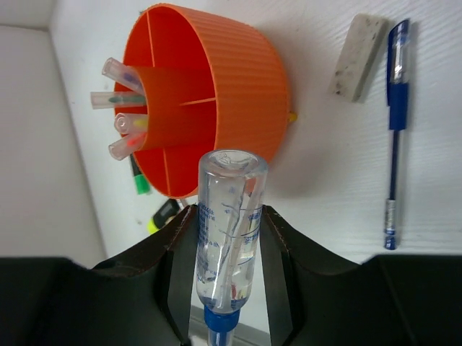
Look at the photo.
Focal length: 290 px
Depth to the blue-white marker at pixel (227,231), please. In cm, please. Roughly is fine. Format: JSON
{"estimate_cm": 13}

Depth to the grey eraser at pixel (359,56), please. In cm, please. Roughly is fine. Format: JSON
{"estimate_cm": 19}

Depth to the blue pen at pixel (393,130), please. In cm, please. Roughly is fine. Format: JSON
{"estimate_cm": 19}

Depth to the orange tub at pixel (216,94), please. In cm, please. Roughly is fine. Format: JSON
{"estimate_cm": 17}

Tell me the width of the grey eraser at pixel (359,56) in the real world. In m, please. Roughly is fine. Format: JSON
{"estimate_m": 0.02}

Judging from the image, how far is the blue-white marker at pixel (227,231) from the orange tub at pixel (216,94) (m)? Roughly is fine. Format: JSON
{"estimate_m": 0.08}

